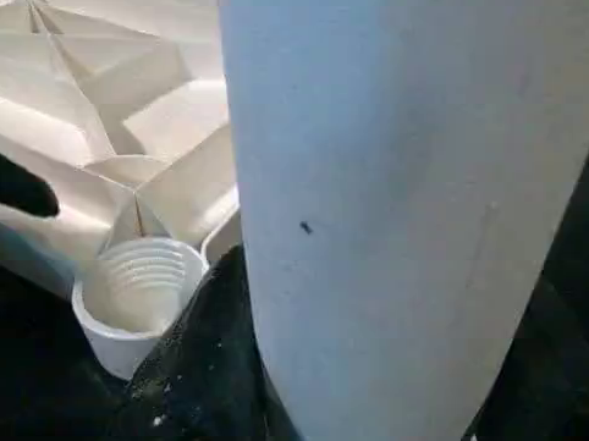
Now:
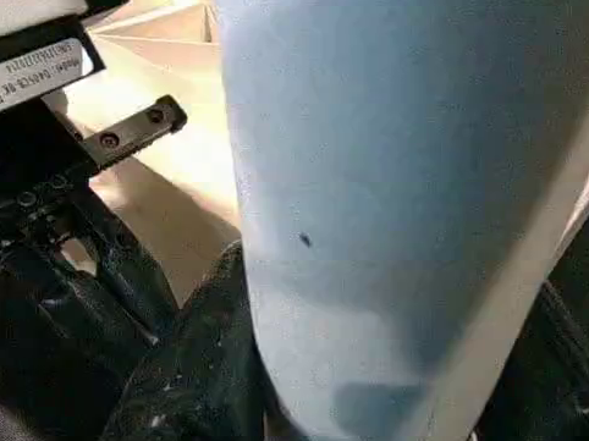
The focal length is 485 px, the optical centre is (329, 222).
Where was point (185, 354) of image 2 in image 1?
on the gripper
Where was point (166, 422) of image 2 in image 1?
on the gripper
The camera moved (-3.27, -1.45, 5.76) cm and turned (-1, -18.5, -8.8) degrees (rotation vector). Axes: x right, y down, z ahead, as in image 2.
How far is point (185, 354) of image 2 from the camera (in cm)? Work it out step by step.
Match in image 1: it moves with the camera, so can't triangulate
Depth by eye ~ 6.6 cm
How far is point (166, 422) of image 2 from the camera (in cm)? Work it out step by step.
Match in image 1: it moves with the camera, so can't triangulate
Depth by eye ~ 5.6 cm
